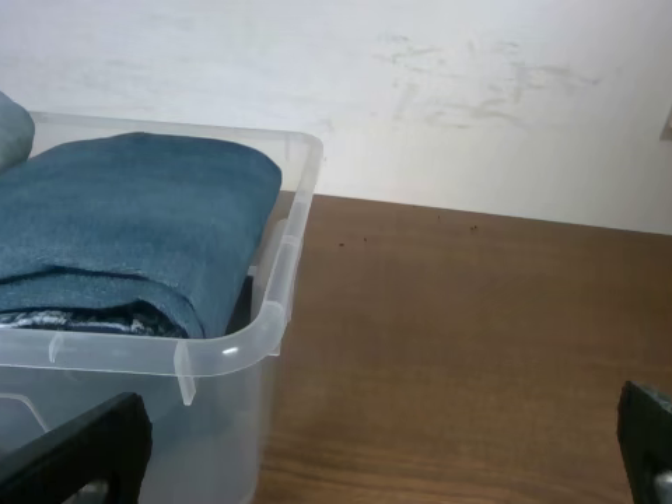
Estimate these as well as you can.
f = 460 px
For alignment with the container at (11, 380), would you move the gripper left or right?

left

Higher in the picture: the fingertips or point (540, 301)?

In the picture, point (540, 301) appears higher than the fingertips.

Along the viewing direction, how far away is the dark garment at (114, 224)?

It's about 23.8 cm away.

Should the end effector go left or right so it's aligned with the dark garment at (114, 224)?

Left!

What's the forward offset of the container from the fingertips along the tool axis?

The container is 6.5 cm ahead.

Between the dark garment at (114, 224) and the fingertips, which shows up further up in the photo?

In the photo, the dark garment at (114, 224) appears further up.

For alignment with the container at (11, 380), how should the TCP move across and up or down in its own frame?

Go 13.7 cm to the left and 4.7 cm down.

